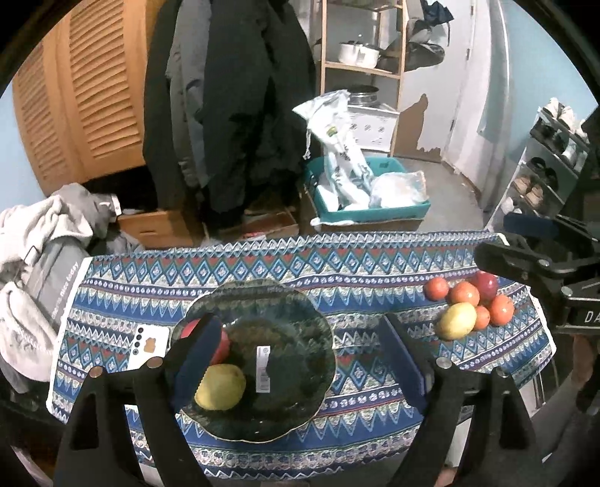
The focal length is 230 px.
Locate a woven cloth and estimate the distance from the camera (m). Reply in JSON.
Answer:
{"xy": [262, 262], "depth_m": 0.425}

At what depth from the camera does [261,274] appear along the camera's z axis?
41.4 centimetres

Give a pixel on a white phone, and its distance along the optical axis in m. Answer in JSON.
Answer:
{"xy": [147, 347], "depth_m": 0.305}

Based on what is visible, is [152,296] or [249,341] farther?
[152,296]

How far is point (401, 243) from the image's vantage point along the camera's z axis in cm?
45.3

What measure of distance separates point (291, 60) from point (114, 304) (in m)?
0.70

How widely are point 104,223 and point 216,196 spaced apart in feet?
1.55

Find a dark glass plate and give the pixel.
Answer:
(292, 337)

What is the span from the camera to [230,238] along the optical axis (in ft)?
2.75

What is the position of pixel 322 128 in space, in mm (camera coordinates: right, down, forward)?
(58, -299, 496)

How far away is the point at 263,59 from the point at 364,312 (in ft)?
1.93

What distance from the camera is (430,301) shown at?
389 millimetres

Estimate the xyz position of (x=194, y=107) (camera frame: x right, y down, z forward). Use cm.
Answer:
(-24.3, -34.0, 41.9)

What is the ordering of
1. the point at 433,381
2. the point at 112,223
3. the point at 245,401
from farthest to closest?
the point at 112,223, the point at 245,401, the point at 433,381

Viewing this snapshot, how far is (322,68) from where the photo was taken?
1.827ft

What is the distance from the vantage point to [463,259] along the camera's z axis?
452mm

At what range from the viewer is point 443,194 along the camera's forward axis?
1.30 metres

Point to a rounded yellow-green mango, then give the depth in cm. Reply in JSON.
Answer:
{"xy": [221, 387], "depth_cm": 23.7}

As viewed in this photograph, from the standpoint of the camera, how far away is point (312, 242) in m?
0.44

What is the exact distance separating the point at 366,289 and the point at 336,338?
0.12 metres

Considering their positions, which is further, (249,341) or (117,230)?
(117,230)
